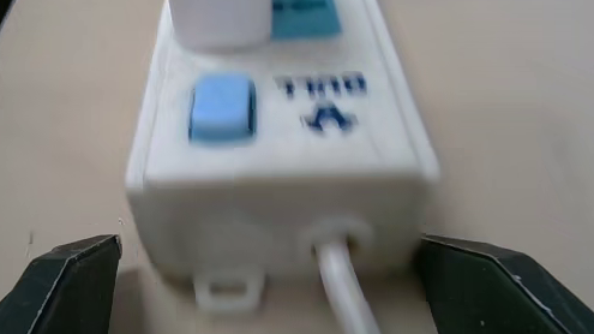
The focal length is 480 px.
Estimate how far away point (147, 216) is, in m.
0.09
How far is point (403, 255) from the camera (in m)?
0.10
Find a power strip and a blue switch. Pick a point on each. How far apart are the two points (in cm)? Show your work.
Power strip: at (277, 148), depth ≈ 8.3 cm
Blue switch: at (225, 96), depth ≈ 8.9 cm
Gap across the image ≈ 1.4 cm
Depth gap = 8.9 - 8.3 = 0.6 cm
Straight-line distance = √(gap across the image² + depth gap²) = √(1.4² + 0.6²) = 1.5 cm
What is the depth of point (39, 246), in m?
0.11
